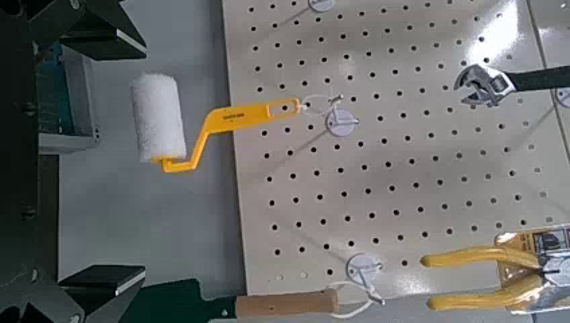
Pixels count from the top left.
Say the depth of the spot seen at (65, 94). Round it.
Answer:
From the viewpoint of this photo, the spot seen at (65, 94) is 15 inches away.
Find the distance between the spot at pixel (330, 88) and the spot at pixel (257, 203). Round it.
Answer:
The actual distance between the spot at pixel (330, 88) and the spot at pixel (257, 203) is close to 7 inches.
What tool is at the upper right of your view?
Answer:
An adjustable wrench
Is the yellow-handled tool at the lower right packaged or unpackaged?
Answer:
Packaged
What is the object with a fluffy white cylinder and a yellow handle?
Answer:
A paint roller
how far away is the spot at pixel (330, 88) from the camera in this shot
Round it.
Answer:
The spot at pixel (330, 88) has a depth from the camera of 14 inches.
What's the distance between the spot seen at (65, 94) and the spot at pixel (542, 163)? Round it.
Answer:
From the spot seen at (65, 94) to the spot at pixel (542, 163) it is 24 inches.
